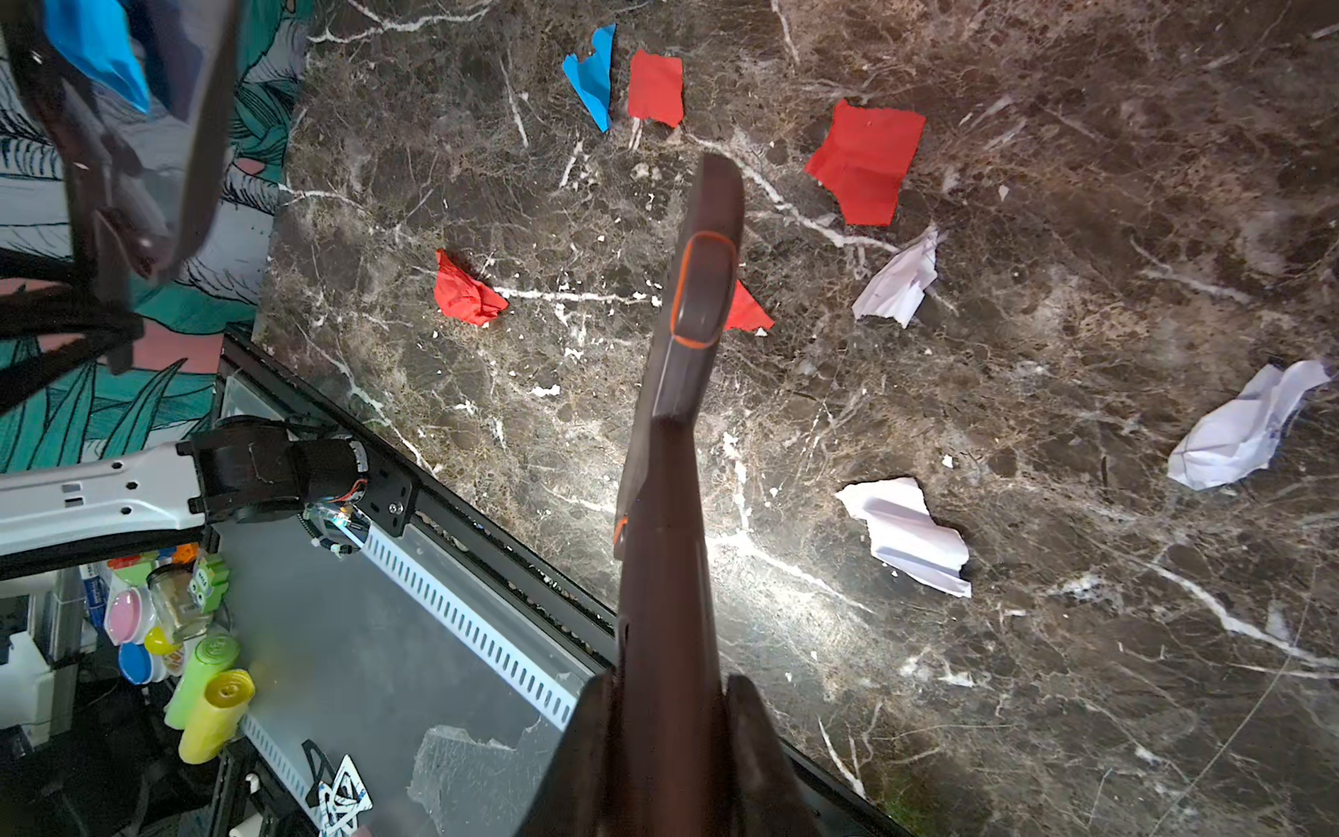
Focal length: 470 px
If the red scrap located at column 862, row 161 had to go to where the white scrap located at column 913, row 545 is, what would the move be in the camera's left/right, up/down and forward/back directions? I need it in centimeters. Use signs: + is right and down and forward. 2.7, 23.4, -1.2
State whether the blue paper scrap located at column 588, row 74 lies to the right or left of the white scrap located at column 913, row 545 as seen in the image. left
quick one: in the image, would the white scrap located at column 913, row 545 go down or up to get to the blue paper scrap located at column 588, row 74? up
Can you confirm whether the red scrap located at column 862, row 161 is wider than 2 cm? yes
